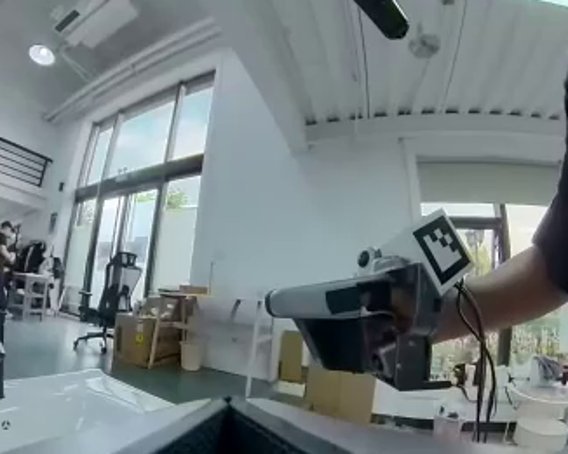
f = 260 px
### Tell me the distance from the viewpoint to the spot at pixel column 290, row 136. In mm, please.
2663

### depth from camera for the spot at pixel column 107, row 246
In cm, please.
375.4

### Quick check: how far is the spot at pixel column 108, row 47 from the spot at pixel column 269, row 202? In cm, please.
460.1

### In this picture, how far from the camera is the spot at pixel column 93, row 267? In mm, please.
3718

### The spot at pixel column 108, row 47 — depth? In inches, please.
156.3

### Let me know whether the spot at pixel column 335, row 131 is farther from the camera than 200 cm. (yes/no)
Yes

